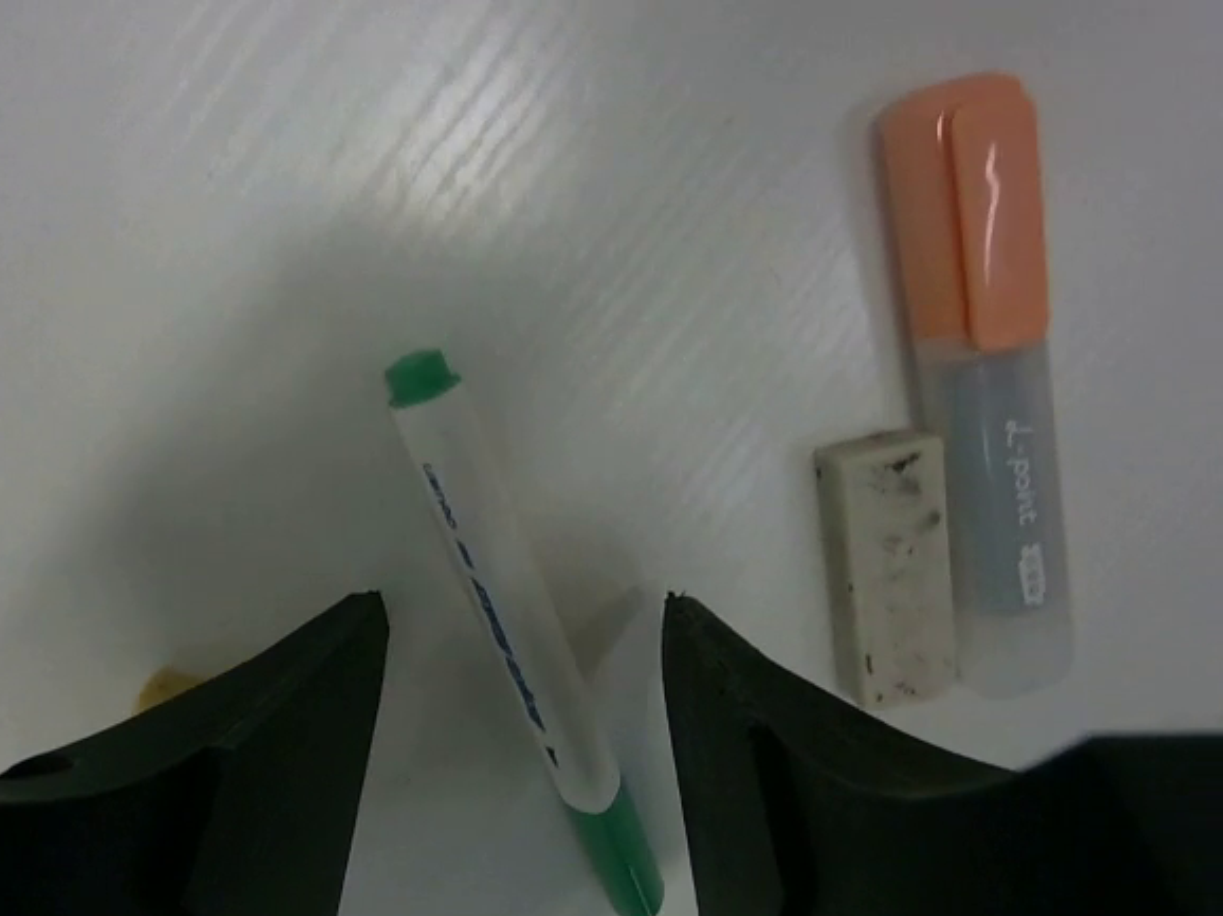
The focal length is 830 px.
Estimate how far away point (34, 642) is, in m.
0.142
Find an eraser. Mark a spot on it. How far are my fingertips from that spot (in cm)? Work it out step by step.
Where the fingertips would meet: at (516, 612), depth ≈ 14.9 cm
Eraser: at (881, 485), depth ≈ 15.2 cm
Forward = object depth − fingertip depth = 15.2 − 14.9 = 0.3 cm
Right of the fingertips ≈ 6.7 cm
Down from the fingertips ≈ -2.3 cm
Total distance = √(forward² + right² + down²) = √(0.3² + 6.7² + (-2.3)²) = 7.1 cm
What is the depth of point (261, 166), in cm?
12.9
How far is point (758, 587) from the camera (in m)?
0.163
